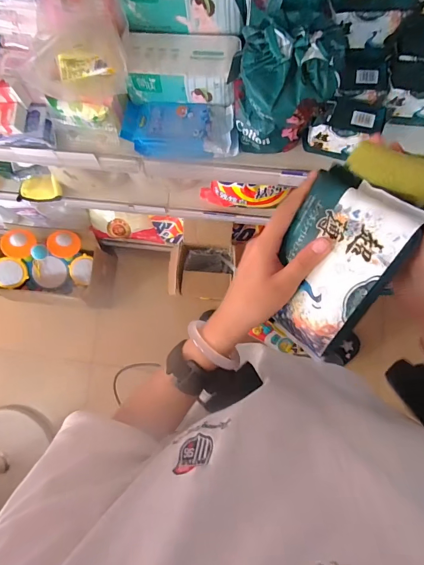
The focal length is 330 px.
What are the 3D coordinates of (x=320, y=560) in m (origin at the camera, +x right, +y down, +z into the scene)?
(0.059, 0.153, 0.183)

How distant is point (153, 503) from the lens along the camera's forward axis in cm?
22.0

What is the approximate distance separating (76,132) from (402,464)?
689mm

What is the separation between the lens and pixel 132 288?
1.488 m

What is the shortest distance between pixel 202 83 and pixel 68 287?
3.244 ft

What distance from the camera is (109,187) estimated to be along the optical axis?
891 millimetres

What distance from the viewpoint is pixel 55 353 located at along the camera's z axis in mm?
1462

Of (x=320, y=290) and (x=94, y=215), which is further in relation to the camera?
(x=94, y=215)

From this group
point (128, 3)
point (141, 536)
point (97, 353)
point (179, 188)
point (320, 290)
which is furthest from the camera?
point (97, 353)

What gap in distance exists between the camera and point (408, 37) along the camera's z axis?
55.1 cm

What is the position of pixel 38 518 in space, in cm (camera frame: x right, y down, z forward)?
(-11.3, 15.4, 21.3)

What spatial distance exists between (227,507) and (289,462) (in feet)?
0.206

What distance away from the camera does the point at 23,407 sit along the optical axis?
4.773 feet

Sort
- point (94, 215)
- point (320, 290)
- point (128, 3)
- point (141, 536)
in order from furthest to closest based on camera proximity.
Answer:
point (94, 215) > point (128, 3) > point (320, 290) > point (141, 536)

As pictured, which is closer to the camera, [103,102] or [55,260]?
[103,102]

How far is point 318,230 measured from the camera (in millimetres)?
288

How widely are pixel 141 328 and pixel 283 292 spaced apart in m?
1.323

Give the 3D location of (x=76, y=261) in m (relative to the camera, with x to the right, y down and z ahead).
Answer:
(-0.524, -0.082, 1.271)

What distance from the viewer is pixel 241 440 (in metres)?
0.257

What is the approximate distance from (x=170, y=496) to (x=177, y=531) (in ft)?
0.078

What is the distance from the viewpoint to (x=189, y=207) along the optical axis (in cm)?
93.4

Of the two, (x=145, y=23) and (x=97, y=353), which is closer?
(x=145, y=23)
